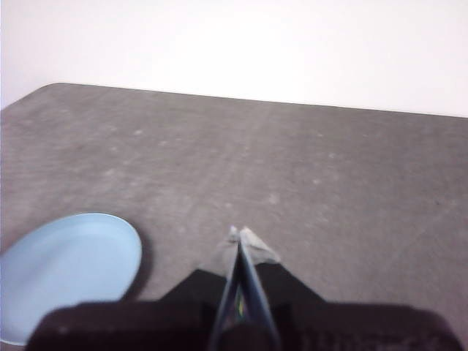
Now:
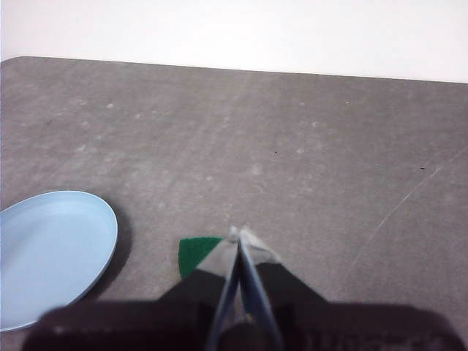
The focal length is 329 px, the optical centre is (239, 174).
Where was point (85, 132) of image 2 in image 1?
[114, 157]
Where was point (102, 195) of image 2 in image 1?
[126, 218]
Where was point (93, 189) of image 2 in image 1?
[119, 212]
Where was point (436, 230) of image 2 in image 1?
[451, 266]
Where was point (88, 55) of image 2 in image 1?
[119, 84]
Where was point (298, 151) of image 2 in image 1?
[315, 182]
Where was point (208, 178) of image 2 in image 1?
[227, 205]
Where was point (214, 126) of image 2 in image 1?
[234, 155]
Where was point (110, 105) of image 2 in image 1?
[138, 132]
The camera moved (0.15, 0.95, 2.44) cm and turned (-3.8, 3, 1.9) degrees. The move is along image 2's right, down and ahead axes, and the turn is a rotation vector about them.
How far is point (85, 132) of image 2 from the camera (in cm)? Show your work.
Same point in image 1: (114, 157)
Lens distortion: small
Without the rotation = (114, 157) rotated by (3.8, -3, -1.9) degrees = (92, 139)
Parallax in x = 92 - 85 = 7 px, too small to triangulate
Depth: about 62.4 cm
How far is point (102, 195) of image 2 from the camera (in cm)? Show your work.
Same point in image 1: (126, 218)
Lens distortion: small
Without the rotation = (126, 218) rotated by (3.8, -3, -1.9) degrees = (108, 201)
Parallax in x = 108 - 102 = 6 px, too small to triangulate
Depth: about 50.2 cm
